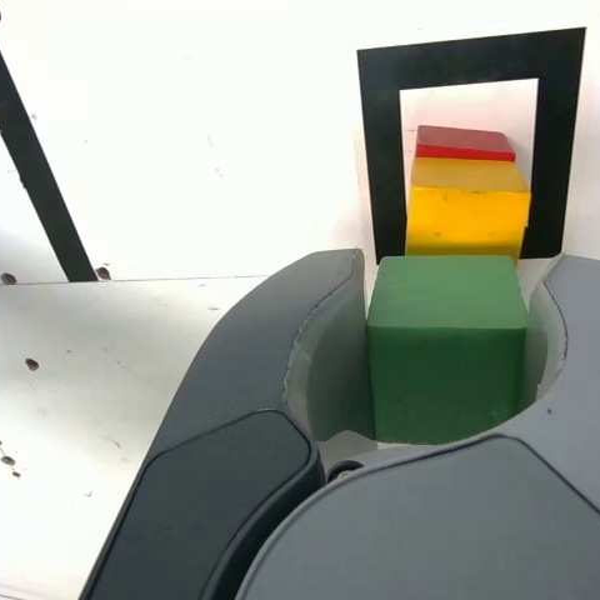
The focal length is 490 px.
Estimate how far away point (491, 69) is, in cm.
21.4
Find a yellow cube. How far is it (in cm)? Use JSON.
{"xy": [469, 205], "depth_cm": 16.3}
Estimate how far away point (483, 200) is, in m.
0.162
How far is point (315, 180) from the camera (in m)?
0.248
